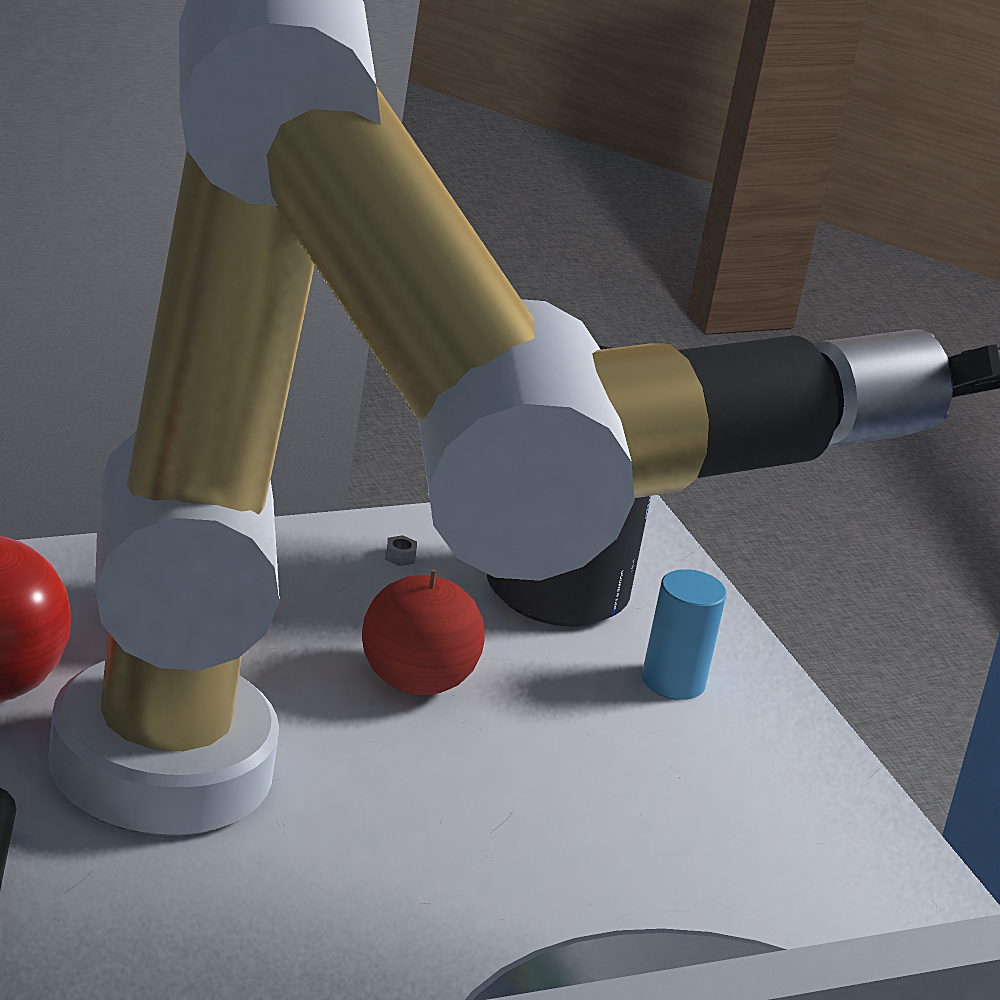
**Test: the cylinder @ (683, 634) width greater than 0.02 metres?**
Yes

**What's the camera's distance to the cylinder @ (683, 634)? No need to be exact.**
1.5 metres

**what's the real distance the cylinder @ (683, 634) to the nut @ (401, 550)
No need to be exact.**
0.2 metres

